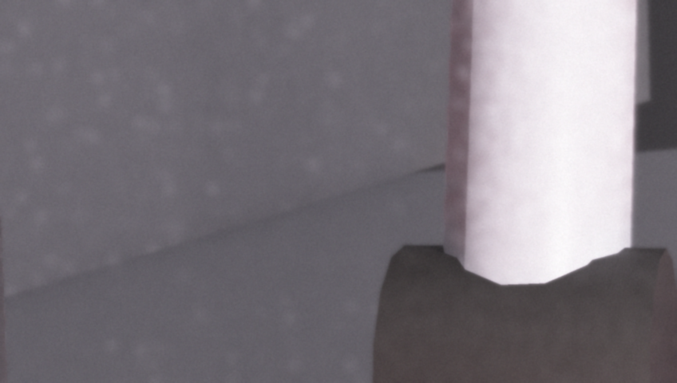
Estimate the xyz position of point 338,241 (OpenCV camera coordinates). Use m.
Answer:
(0.001, 0.108, 4.564)

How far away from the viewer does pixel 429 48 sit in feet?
17.412

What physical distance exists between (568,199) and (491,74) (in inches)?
1.85

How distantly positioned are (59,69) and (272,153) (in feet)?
2.350

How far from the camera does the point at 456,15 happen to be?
69.0 centimetres

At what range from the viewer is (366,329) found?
384.0cm

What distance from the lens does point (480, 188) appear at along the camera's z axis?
0.670 m

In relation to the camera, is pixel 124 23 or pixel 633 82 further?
pixel 124 23

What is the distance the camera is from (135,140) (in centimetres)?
448.5

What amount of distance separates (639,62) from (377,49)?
128.0 cm

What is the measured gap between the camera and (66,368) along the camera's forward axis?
145.04 inches

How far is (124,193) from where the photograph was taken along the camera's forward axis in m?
4.473

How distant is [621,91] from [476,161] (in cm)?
5.2

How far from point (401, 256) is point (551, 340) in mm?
62

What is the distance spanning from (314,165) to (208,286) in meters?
0.821

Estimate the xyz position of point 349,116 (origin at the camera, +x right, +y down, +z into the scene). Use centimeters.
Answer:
(2.6, -18.1, 506.9)

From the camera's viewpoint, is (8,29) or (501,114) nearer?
(501,114)

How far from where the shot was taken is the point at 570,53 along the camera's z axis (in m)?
0.668

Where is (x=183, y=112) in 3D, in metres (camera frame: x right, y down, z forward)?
(-0.337, -0.173, 4.597)

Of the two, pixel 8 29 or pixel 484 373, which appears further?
pixel 8 29

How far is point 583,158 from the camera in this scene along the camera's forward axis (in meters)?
0.665
